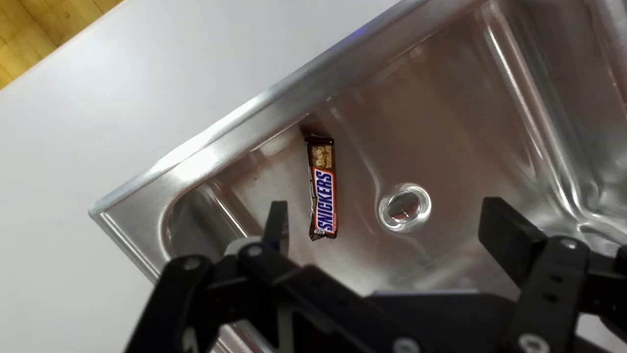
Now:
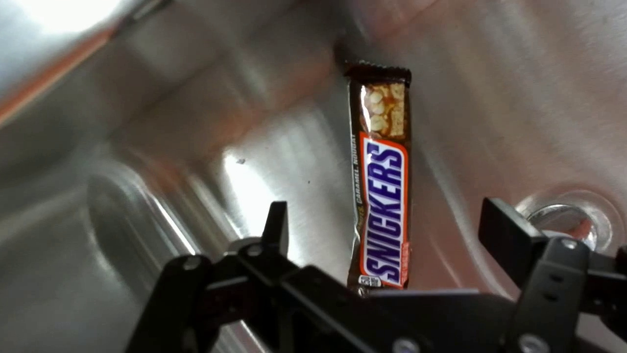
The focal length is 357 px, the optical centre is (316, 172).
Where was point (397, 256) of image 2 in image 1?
[331, 219]
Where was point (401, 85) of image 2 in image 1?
[329, 146]
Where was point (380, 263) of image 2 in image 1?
[323, 223]
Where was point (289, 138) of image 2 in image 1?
[278, 167]
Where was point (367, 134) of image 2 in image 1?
[316, 167]
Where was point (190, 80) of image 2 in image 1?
hidden
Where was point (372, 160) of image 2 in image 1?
[318, 178]
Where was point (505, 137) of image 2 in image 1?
[377, 163]
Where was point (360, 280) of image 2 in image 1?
[315, 231]
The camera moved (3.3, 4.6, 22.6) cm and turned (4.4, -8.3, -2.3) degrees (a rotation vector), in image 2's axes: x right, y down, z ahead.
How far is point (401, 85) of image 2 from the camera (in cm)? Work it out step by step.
Match in image 1: (329, 146)
Lens distortion: small
Without the rotation = (329, 146) rotated by (-4.4, 8.3, 2.3) degrees = (382, 175)
Disparity in y = 175 - 85 = 90 px
Pixels from centre = 175 - 172 = 3 px
Depth = (focal length * move down - pixels from centre * move ahead) / disparity = (357 * 4.6 - 3 * 22.6) / 90 = (1642.2 - 67.8) / 90 = 1574.4 / 90 = 17.5 cm
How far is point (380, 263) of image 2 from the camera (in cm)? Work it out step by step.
Match in image 1: (323, 223)
Lens distortion: small
Without the rotation = (323, 223) rotated by (-4.4, 8.3, 2.3) degrees = (373, 254)
Disparity in y = 254 - 263 = -9 px, too small to triangulate
Estimated depth ~ 19.3 cm
